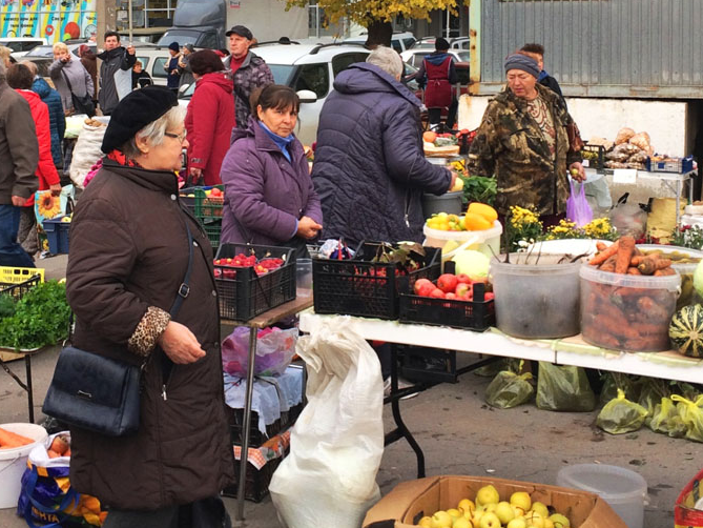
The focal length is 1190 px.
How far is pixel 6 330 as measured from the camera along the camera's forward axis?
5.77 meters

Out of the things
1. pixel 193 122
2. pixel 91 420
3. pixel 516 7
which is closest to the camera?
pixel 91 420

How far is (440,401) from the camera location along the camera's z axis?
7082 millimetres

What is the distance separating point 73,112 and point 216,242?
985cm

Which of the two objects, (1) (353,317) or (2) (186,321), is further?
(1) (353,317)

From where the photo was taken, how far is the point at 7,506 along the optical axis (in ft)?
17.9

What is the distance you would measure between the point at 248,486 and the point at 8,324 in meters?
1.44

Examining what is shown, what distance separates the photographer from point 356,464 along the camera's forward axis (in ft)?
15.3

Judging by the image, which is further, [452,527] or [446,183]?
[446,183]

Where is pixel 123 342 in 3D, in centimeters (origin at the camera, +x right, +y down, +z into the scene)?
(-74, 25, 384)

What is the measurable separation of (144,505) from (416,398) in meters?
3.41

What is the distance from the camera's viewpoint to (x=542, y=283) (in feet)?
14.4

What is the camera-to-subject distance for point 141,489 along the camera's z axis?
12.9 feet

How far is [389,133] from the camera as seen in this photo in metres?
6.57

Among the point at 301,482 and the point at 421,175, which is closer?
the point at 301,482

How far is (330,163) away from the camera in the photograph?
22.0ft

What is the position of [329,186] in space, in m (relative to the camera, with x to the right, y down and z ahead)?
(-0.13, -0.44, 6.72)

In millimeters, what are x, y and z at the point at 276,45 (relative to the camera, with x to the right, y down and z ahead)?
(-1233, -3604, 19551)

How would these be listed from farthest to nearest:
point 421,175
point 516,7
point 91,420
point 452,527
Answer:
1. point 516,7
2. point 421,175
3. point 452,527
4. point 91,420

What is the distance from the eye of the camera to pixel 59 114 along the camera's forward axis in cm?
1276

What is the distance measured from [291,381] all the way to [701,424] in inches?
85.4

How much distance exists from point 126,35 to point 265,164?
3134 centimetres

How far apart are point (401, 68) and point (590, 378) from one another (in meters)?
2.12
